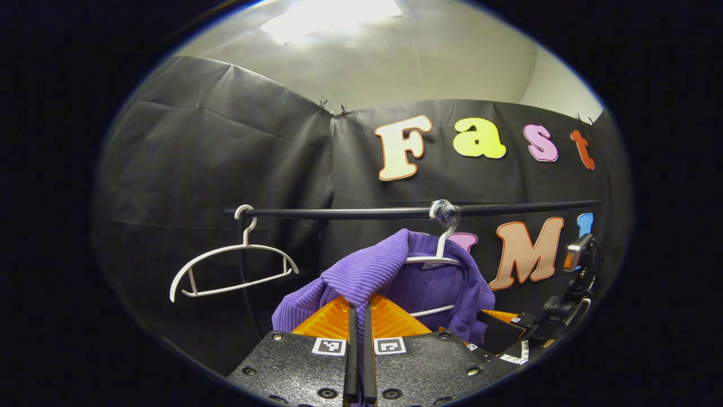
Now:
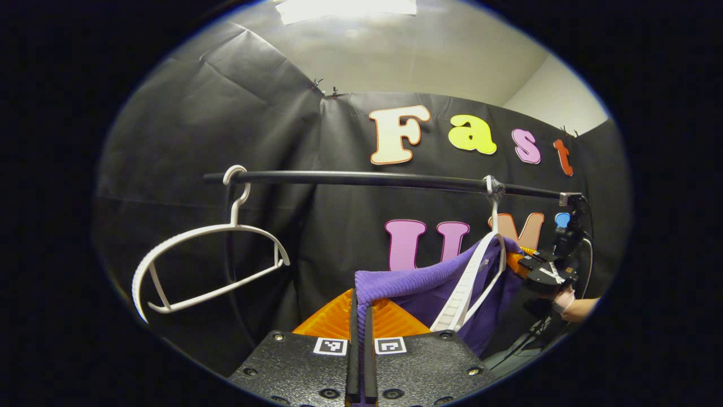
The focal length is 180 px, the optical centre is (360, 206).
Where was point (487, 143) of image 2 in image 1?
[495, 146]
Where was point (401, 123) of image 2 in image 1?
[404, 137]
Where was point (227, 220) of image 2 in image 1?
[240, 242]
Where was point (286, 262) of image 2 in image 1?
[295, 271]
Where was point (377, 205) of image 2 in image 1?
[385, 219]
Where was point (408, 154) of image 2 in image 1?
[412, 167]
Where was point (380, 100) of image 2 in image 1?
[385, 114]
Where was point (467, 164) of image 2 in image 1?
[475, 171]
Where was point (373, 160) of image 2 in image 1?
[381, 177]
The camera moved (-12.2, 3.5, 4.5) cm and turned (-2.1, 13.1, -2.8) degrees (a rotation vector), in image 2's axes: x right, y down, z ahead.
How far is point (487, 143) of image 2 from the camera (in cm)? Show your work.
Same point in image 1: (495, 146)
Lens distortion: too large to triangulate
Depth ≈ 58.4 cm
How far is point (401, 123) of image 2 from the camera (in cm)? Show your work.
Same point in image 1: (404, 137)
Lens distortion: too large to triangulate
Depth ≈ 65.2 cm
